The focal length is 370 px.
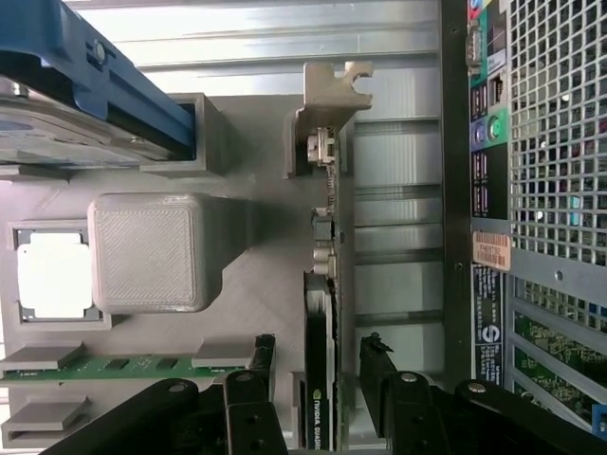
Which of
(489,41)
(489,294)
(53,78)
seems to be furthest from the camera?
(489,294)

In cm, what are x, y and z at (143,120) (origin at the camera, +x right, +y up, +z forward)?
(-5.6, 3.9, 13.2)

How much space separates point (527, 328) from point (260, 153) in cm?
18.8

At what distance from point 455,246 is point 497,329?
5.5 centimetres

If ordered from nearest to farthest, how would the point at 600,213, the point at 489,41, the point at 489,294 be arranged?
the point at 600,213 < the point at 489,41 < the point at 489,294

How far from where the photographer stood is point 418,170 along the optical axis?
22.9 centimetres

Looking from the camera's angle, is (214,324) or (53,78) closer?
(53,78)

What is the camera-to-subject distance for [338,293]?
0.499 feet

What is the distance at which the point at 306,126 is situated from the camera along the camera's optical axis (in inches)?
5.36

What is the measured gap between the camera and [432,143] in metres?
0.228

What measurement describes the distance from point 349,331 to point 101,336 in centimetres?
15.4

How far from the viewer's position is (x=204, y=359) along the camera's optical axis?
20.8cm

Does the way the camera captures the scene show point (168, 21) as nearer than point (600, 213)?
No

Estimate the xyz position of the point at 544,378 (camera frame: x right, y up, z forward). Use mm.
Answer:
(144, -87, 219)

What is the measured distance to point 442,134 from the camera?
21.2 cm

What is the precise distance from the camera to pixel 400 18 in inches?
8.76

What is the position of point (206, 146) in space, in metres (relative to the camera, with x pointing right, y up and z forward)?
(-0.048, 0.043, 0.186)

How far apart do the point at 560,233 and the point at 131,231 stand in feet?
0.493

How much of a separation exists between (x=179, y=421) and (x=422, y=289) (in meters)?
0.179

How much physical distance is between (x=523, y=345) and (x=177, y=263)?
7.66 inches

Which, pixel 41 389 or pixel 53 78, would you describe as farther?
pixel 41 389

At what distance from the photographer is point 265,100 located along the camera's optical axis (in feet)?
0.726

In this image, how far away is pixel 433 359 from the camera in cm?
23.7
